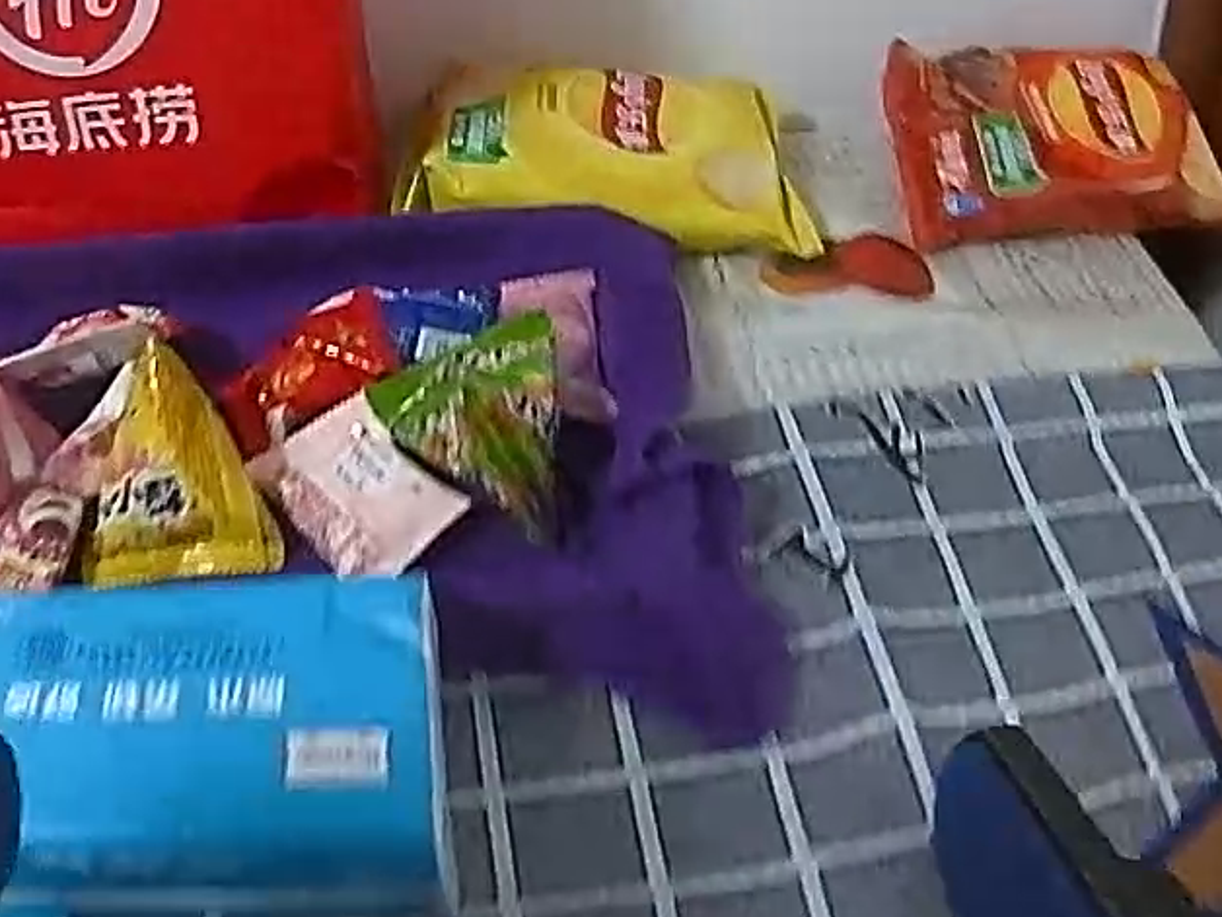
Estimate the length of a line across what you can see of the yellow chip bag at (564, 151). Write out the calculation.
Actual span ≈ 16.6 cm
Opposite edges: (425, 138), (785, 173)
Apparent span = √((785 − 425)² + (173 − 138)²) = 362 px
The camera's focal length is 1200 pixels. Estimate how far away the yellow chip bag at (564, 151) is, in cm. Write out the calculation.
Depth = focal length × actual span / apparent span = 1200 × 16.6 / 362 = 55.0 cm
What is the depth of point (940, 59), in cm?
56.5
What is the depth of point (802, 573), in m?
0.396
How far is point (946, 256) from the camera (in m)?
0.540
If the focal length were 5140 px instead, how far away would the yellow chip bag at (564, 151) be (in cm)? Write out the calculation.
Depth = focal length × actual span / apparent span = 5140 × 16.6 / 362 = 235.7 cm
